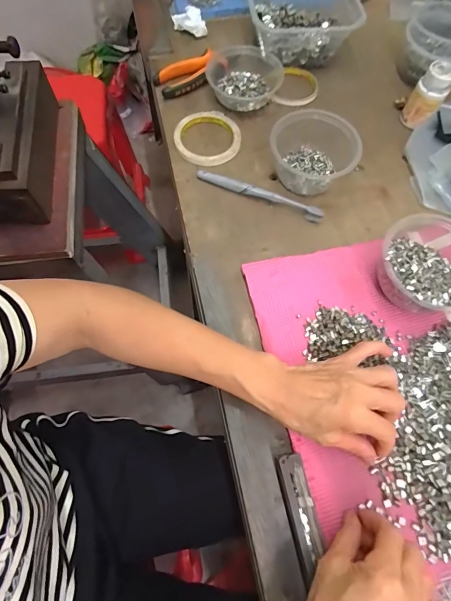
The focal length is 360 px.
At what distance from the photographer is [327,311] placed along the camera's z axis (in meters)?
0.42

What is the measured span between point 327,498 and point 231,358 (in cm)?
16.4

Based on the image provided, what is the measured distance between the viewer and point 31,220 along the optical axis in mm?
492

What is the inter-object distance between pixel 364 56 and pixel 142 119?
3.412 feet

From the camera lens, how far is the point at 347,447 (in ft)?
1.14

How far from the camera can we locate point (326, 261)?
44.8 cm

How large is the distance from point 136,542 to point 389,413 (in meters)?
0.36

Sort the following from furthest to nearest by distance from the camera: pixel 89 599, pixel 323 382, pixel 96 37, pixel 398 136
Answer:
pixel 96 37
pixel 398 136
pixel 89 599
pixel 323 382

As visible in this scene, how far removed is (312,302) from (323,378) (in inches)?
4.47

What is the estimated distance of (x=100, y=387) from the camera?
102.0cm

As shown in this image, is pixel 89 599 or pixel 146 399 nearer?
pixel 89 599

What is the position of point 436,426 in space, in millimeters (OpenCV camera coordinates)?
(215, 129, 374)

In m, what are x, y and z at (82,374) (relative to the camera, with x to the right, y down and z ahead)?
(-0.366, 0.188, 0.917)

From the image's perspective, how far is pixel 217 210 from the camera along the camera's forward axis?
485 millimetres

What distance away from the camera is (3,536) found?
24.3 cm

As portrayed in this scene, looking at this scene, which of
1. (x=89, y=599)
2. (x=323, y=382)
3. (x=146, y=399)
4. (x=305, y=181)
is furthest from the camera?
(x=146, y=399)

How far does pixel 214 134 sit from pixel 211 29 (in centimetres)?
23.6

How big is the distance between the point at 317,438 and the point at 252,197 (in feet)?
1.03

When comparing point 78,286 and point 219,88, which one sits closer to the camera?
point 78,286

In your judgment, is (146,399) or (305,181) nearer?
(305,181)

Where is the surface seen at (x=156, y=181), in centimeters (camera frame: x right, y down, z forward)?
(-25.4, -43.6, 130.1)

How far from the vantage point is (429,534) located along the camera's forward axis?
0.34 m

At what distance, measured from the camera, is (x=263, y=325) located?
1.367 ft
